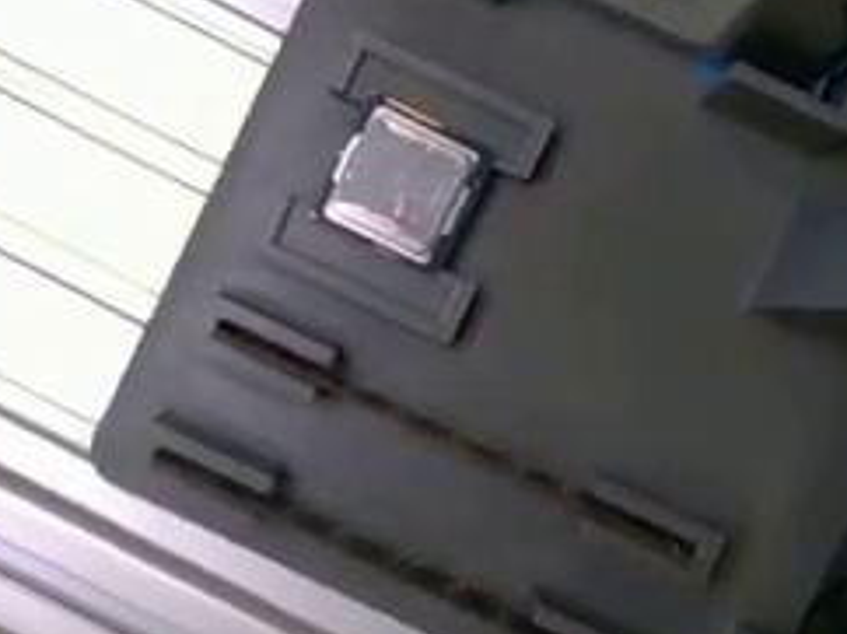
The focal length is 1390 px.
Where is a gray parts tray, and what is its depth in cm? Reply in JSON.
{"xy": [544, 439], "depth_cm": 37.0}
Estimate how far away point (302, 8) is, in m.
0.369
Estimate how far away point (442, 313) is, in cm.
36.1
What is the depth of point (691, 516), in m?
0.367
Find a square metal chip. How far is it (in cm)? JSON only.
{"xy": [404, 180], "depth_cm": 35.8}
